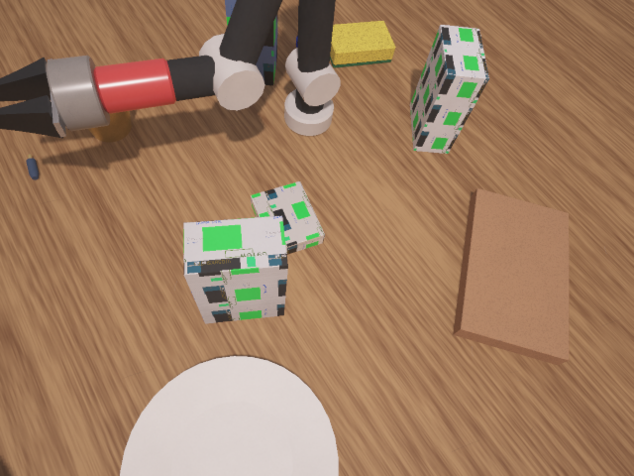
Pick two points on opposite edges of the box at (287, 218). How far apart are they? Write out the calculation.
Real span ~ 9.7 cm
Opposite edges: (273, 188), (301, 249)
Apparent span = sqrt((301 - 273)**2 + (249 - 188)**2) = 67 px
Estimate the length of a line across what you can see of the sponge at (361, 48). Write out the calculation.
Real span ~ 7.6 cm
Opposite edges: (359, 23), (363, 64)
Apparent span = sqrt((363 - 359)**2 + (64 - 23)**2) = 41 px
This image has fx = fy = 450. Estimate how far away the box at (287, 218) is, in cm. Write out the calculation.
Distance from the camera = focal length * real span / apparent span = 450 * 9.7 / 67 = 65.1 cm
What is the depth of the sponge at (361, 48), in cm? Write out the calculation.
Distance from the camera = focal length * real span / apparent span = 450 * 7.6 / 41 = 83.4 cm
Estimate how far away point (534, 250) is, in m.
0.626
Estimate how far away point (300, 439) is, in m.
0.505
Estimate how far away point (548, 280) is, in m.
0.606
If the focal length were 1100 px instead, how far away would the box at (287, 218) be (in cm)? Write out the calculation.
Distance from the camera = focal length * real span / apparent span = 1100 * 9.7 / 67 = 159.3 cm
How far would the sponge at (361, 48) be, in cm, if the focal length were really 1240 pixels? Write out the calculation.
Distance from the camera = focal length * real span / apparent span = 1240 * 7.6 / 41 = 229.9 cm
